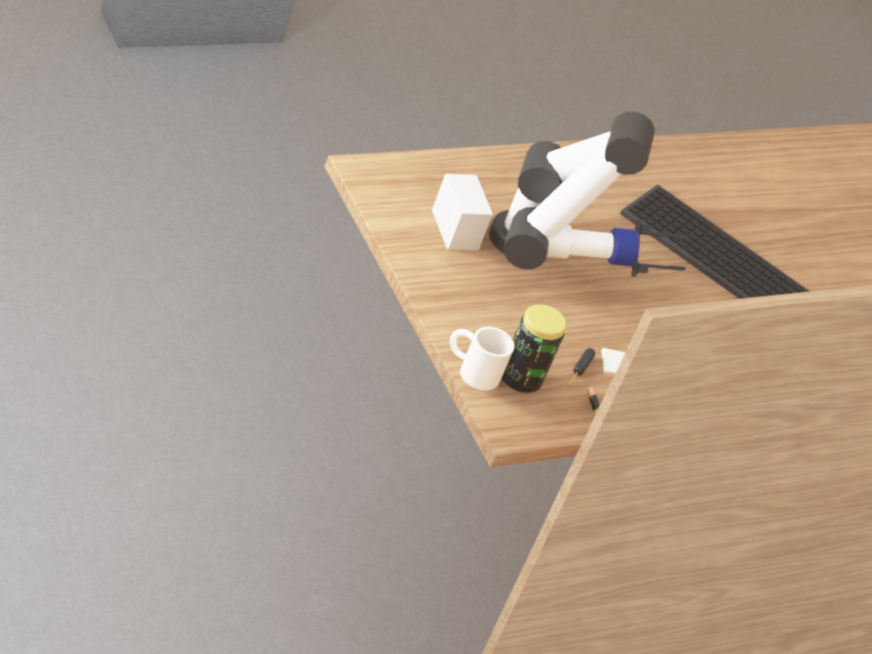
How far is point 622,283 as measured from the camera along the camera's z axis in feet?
13.301

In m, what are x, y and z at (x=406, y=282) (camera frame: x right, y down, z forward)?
(-0.051, -0.077, 3.888)

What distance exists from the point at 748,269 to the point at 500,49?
1832 millimetres

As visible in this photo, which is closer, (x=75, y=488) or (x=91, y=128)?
(x=75, y=488)

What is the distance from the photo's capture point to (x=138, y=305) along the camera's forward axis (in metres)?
4.765

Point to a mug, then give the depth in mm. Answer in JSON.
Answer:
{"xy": [484, 357], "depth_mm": 3698}

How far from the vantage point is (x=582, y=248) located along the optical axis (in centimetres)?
393.3

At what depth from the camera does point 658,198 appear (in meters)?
4.242

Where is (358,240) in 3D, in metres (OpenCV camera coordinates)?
(-0.178, -0.197, 5.123)

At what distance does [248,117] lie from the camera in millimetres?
5333

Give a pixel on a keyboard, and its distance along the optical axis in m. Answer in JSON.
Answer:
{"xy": [709, 247], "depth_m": 4.178}

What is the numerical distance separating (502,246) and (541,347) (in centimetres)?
36.8

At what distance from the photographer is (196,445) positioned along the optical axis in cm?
451.9

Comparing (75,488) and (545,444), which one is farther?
(75,488)

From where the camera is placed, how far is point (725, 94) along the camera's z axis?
598.8 cm

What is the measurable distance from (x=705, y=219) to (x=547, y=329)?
0.679 m

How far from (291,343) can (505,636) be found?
51.48 inches

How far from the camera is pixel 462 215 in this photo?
3930mm

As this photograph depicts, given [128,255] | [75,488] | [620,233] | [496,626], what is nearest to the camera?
[496,626]
